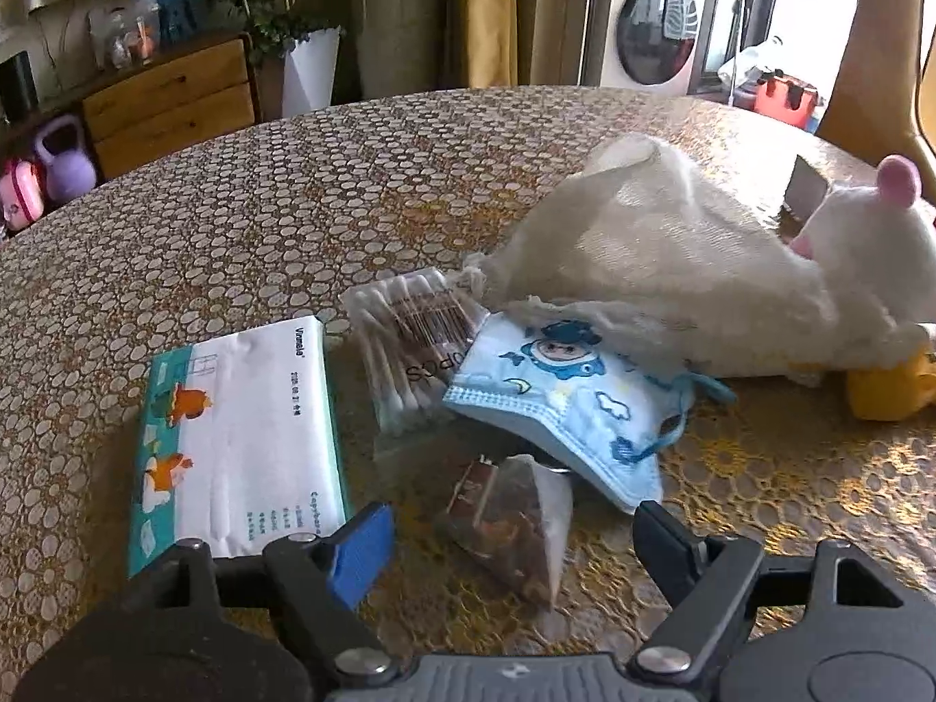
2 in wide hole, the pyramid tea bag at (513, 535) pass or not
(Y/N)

Y

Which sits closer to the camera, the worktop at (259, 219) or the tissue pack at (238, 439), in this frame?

The tissue pack

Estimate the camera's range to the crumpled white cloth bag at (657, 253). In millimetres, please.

216 mm

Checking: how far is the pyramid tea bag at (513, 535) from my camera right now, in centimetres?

15.1 cm

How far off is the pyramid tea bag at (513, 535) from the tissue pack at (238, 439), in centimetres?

10.0 cm

